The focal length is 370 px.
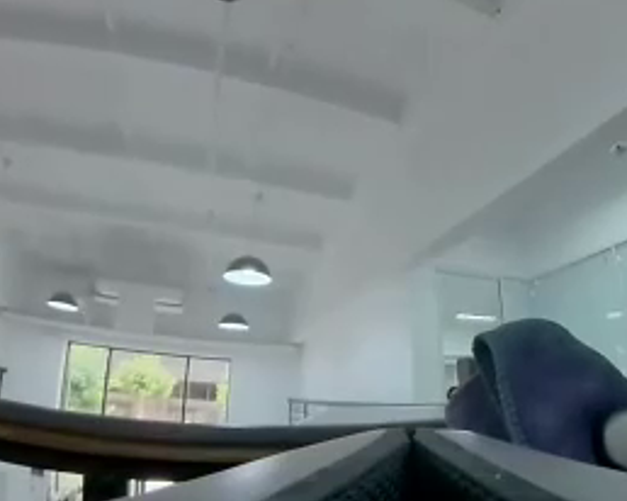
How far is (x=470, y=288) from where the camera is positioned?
5002 mm

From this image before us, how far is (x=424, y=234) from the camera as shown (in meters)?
3.984

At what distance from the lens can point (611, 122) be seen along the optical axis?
1812 mm

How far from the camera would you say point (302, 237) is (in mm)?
6780

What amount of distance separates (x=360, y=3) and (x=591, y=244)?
4.122 metres

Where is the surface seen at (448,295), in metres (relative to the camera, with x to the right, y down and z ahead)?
(1.874, 0.641, 4.886)

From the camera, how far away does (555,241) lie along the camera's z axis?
4.563 meters

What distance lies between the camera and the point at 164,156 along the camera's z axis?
5092 mm

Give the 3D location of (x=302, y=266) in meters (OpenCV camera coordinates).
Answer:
(-0.213, 0.297, 7.030)

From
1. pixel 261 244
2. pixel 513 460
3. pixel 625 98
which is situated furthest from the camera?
pixel 261 244

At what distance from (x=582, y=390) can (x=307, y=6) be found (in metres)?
3.920

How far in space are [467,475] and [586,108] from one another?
2819mm

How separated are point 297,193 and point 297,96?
1746 millimetres

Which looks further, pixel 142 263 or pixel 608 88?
pixel 142 263

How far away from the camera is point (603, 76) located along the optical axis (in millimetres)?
1827

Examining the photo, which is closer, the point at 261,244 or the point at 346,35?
the point at 346,35

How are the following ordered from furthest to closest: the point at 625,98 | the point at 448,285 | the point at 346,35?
the point at 448,285 > the point at 346,35 > the point at 625,98

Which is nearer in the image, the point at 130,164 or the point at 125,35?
the point at 125,35

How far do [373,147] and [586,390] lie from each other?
16.819 ft

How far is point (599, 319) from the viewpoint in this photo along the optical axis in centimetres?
383.6

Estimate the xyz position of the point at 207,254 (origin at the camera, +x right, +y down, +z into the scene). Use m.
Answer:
(-1.922, 0.062, 6.817)

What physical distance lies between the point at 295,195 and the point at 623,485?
5792 millimetres

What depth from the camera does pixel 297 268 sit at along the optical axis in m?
7.051
